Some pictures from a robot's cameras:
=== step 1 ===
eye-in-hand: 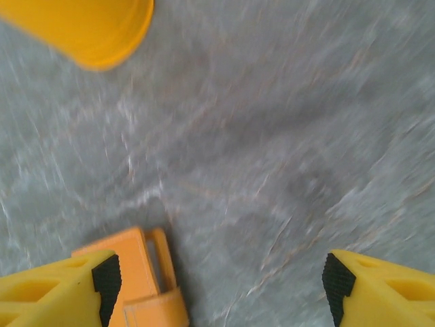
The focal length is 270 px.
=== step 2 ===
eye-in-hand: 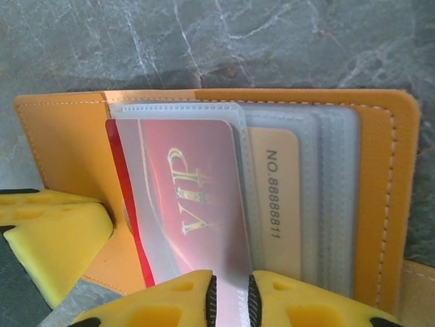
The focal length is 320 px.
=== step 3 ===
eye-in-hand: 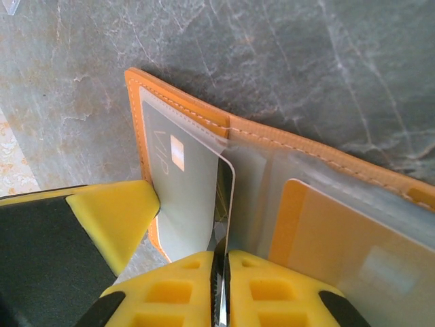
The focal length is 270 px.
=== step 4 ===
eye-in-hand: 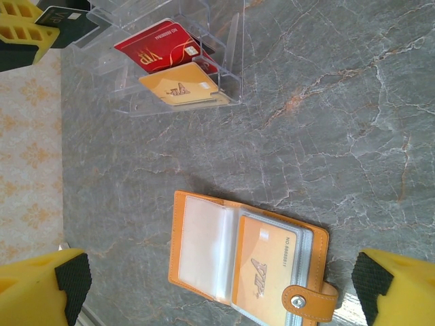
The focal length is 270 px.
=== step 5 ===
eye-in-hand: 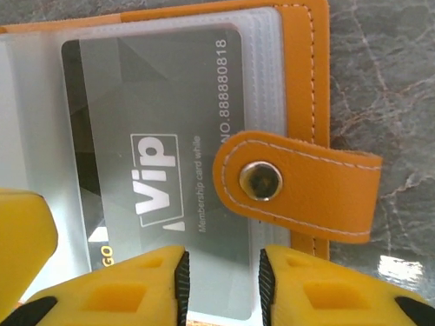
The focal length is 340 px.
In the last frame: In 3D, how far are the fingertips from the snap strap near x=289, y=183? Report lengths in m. 0.031 meters
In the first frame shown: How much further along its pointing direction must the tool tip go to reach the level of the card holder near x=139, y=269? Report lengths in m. 0.045 meters
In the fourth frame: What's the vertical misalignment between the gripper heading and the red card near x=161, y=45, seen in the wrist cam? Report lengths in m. 0.062 meters up
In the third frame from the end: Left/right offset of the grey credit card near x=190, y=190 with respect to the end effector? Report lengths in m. 0.012 meters to the left
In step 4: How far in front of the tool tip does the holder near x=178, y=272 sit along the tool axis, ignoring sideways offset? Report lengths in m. 0.134 meters
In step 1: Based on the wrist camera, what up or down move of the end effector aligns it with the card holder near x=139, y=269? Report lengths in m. 0.055 meters down
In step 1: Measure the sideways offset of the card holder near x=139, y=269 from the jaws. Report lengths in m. 0.049 meters to the left
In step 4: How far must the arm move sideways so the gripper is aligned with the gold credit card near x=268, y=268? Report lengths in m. 0.040 meters to the right
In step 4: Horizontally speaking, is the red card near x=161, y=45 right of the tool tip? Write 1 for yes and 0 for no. 0
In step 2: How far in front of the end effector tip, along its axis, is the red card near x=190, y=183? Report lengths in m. 0.010 meters
